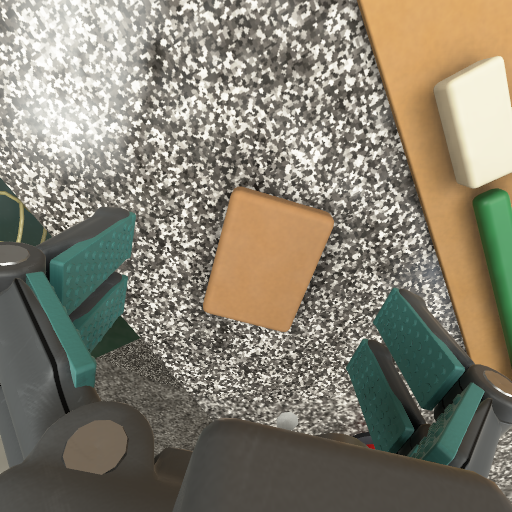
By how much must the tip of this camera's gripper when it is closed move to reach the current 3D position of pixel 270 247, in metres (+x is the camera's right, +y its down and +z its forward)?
(0.015, -0.028, 0.146)

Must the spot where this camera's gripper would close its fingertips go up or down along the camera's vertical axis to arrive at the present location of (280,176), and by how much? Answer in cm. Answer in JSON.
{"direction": "up", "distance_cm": 9.5}

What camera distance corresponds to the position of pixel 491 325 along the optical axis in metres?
0.336

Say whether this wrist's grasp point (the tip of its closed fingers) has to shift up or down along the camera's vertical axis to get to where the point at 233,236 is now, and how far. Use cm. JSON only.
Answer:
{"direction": "up", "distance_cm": 3.8}

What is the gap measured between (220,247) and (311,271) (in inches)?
3.63

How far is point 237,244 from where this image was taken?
11.05 inches

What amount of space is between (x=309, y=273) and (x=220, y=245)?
0.092 meters

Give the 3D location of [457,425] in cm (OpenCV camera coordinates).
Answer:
(4.6, 3.9, 6.8)

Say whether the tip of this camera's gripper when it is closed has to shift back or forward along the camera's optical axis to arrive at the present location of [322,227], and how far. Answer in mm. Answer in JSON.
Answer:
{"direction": "forward", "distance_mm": 136}

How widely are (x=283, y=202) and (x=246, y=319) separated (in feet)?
0.431

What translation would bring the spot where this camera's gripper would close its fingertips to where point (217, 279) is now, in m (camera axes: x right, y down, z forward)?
(-0.038, 0.004, 0.163)

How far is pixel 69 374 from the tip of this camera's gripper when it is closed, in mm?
87

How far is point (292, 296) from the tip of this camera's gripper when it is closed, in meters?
0.175

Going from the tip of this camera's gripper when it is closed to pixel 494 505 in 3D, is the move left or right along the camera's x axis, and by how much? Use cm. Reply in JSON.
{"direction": "right", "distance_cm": 2.3}

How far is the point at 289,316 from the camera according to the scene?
12.37 inches

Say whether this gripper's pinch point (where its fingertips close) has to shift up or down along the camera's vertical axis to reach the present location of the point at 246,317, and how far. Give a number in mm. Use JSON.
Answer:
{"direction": "down", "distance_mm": 46}

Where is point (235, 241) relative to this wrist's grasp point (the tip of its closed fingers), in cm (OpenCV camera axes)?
(-1.8, -3.3, 14.5)

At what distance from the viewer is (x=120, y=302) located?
0.431ft

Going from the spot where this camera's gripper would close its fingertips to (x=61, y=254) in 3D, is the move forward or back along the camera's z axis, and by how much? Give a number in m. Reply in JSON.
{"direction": "back", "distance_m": 0.054}

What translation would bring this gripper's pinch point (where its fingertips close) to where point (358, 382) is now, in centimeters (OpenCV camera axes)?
(4.8, 3.8, 0.1)
